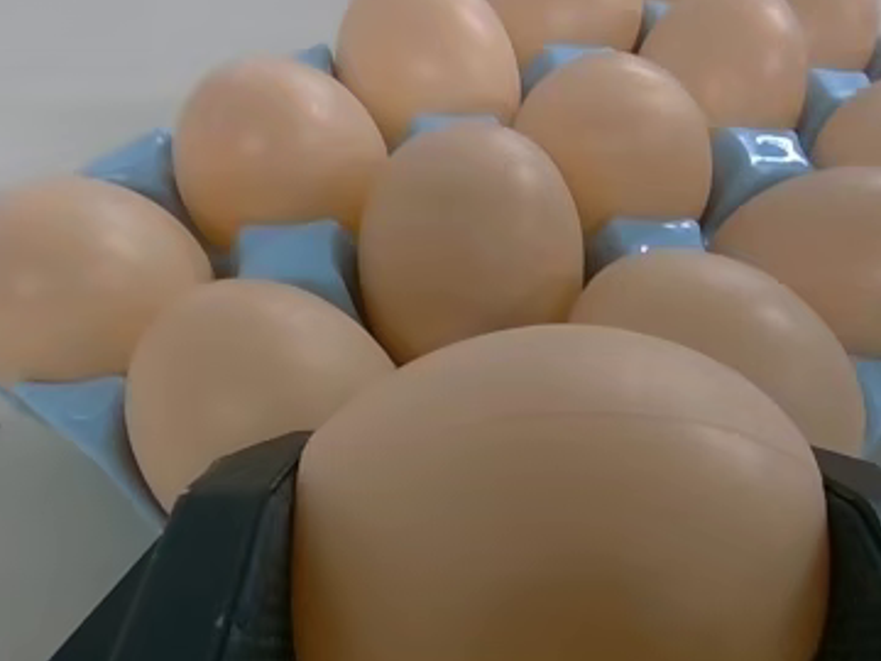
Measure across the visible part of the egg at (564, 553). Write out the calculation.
Physical span ≈ 4.5 cm
Endpoints: (292, 553), (825, 553)
Span in pixels = 825 - 292 = 533 px
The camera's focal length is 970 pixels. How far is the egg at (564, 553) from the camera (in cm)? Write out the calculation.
Depth = focal length × physical span / span in pixels = 970 × 4.5 / 533 = 8.2 cm
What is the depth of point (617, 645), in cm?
7.5
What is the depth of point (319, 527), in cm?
8.2
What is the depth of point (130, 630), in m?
0.066
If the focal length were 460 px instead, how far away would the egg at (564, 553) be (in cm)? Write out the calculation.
Depth = focal length × physical span / span in pixels = 460 × 4.5 / 533 = 3.9 cm
